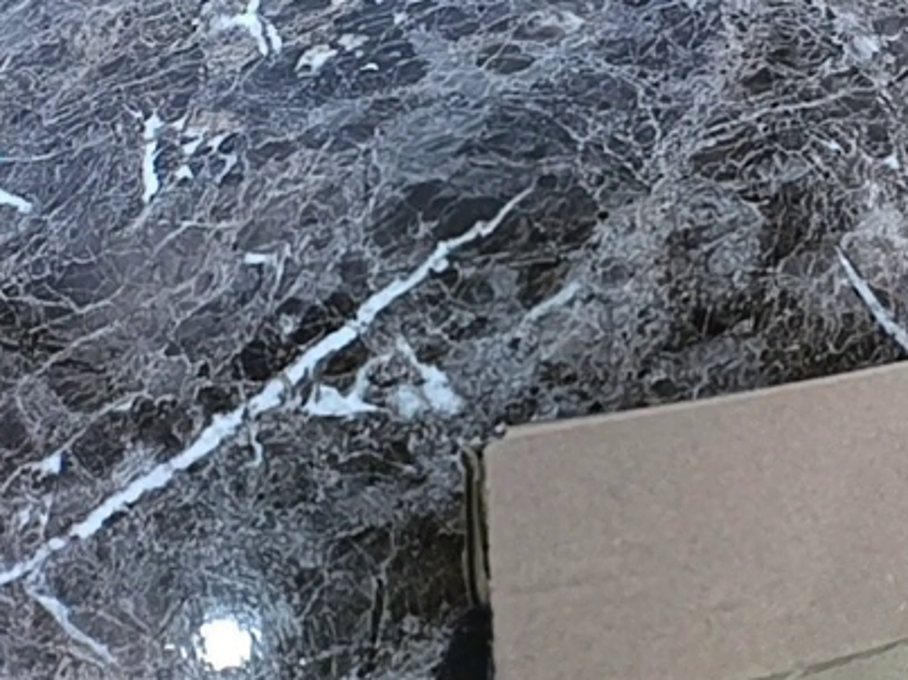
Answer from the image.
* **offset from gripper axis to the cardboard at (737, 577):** 2.5 centimetres to the right / 2.0 centimetres up
